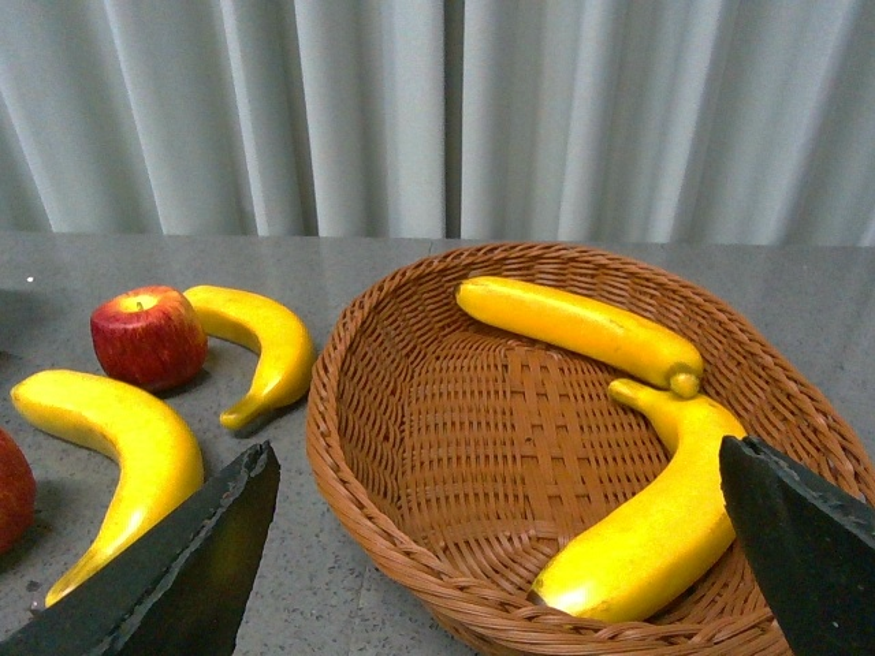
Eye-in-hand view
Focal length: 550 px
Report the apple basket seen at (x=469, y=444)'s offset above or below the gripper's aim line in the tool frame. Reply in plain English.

In gripper coordinates, the vertical correction needed to align with the apple basket seen at (x=469, y=444) is 149 mm down.

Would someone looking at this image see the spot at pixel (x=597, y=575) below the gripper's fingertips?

Yes.

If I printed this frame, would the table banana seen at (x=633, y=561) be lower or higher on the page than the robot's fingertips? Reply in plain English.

In the frame, the table banana seen at (x=633, y=561) appears lower than the robot's fingertips.

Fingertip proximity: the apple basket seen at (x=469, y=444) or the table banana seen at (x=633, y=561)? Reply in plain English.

For the apple basket seen at (x=469, y=444) versus the table banana seen at (x=633, y=561), the item nearer the tool tip is the table banana.

